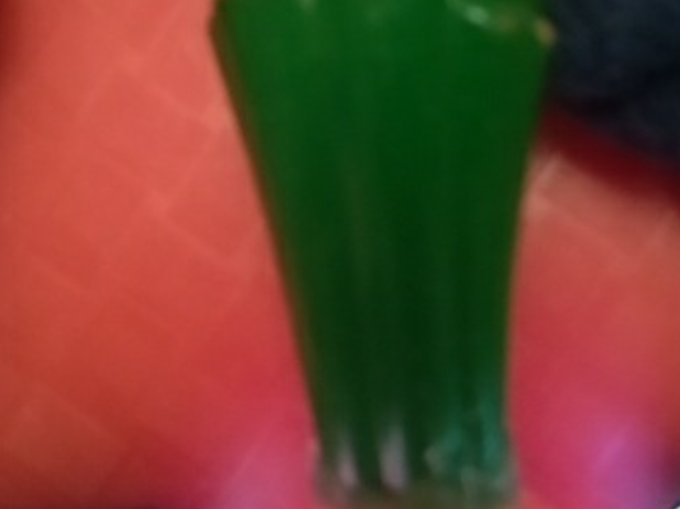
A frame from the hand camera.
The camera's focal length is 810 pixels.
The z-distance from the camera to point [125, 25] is 62mm.
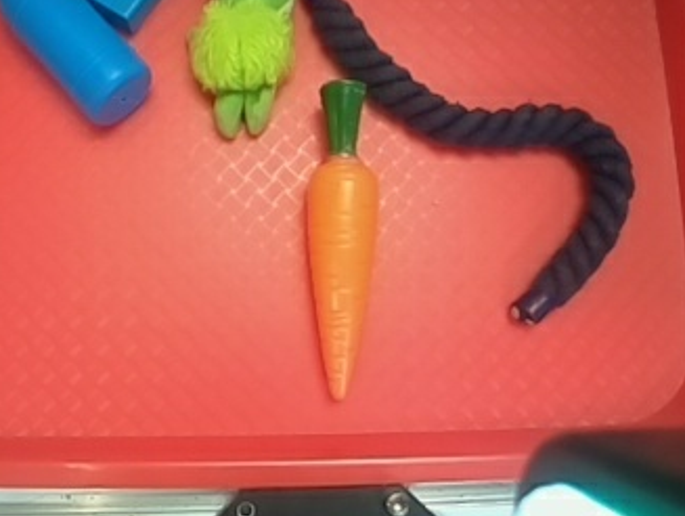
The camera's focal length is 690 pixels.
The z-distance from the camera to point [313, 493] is 272mm.
